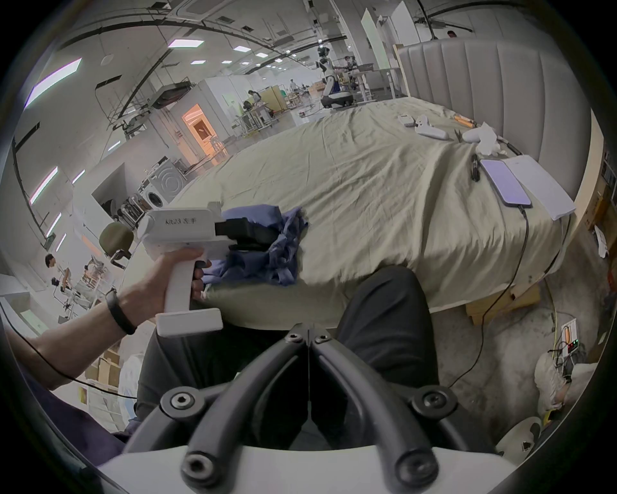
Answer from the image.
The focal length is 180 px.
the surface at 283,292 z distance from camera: 28.7 cm.
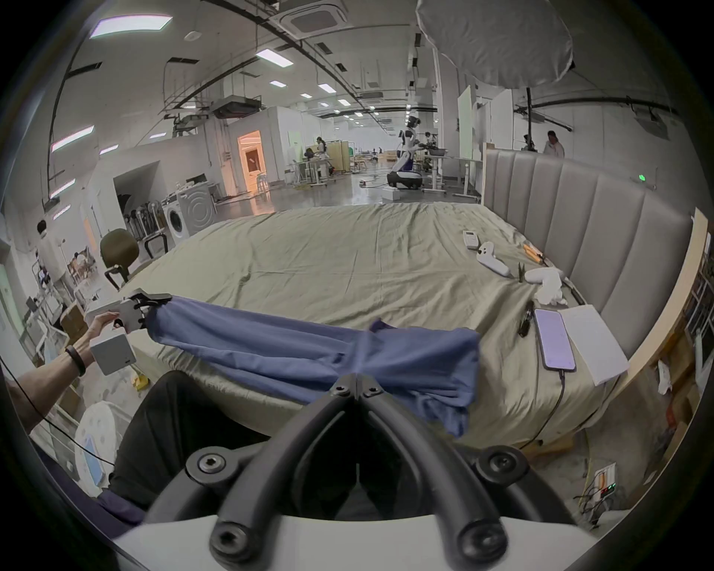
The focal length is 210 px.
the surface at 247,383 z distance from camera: 29.8 cm.
